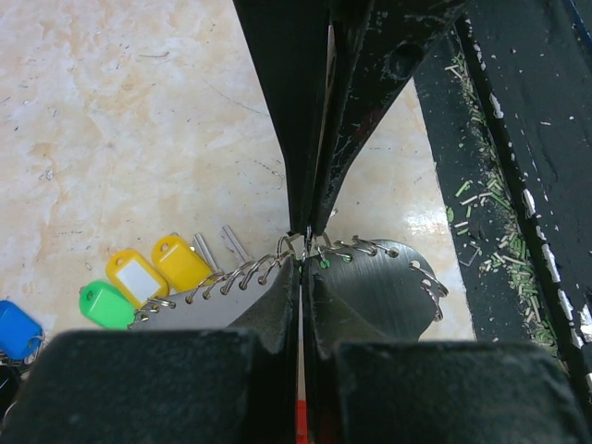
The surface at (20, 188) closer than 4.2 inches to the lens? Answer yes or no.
No.
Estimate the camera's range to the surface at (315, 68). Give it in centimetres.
8.4 centimetres.
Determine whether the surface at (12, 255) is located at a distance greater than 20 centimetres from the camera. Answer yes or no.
Yes.
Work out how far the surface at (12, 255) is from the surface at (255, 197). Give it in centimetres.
17.2 centimetres.
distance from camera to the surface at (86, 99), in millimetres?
283 millimetres.
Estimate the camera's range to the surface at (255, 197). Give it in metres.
0.224 metres.
